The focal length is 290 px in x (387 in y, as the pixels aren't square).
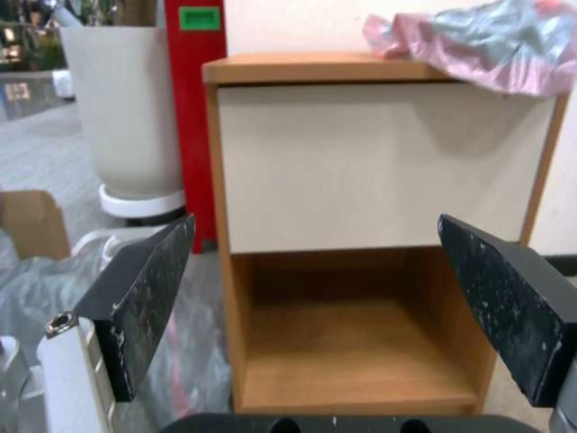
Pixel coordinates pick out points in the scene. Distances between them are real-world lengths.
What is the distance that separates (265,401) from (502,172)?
39.6 cm

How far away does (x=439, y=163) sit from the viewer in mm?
329

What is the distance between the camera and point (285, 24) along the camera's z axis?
1.929 feet

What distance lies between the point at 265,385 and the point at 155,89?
0.696 m

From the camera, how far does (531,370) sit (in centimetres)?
7.7

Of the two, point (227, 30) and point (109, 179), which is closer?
point (227, 30)

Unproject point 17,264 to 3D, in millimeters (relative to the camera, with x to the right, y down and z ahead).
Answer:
(-487, 66, 525)

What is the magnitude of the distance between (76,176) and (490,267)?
1.693 m

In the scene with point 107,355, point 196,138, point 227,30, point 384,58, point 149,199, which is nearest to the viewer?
point 107,355

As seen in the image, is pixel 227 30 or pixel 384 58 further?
pixel 227 30

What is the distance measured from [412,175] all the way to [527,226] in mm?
158

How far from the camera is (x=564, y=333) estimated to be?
6.9 cm

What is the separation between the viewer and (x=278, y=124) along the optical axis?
31.0cm

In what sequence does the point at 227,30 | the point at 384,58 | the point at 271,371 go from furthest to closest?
the point at 227,30 → the point at 271,371 → the point at 384,58

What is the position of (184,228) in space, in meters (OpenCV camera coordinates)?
(-0.042, 0.004, 0.117)

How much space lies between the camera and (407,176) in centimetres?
33.4

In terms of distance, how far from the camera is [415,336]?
0.548m

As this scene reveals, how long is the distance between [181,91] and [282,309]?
0.491 m

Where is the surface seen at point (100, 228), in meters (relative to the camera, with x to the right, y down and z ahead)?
(-0.648, 0.032, 1.009)

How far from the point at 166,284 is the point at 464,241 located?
0.348 ft

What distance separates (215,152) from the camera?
321mm

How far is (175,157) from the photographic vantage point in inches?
37.10

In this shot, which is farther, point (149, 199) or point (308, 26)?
point (149, 199)
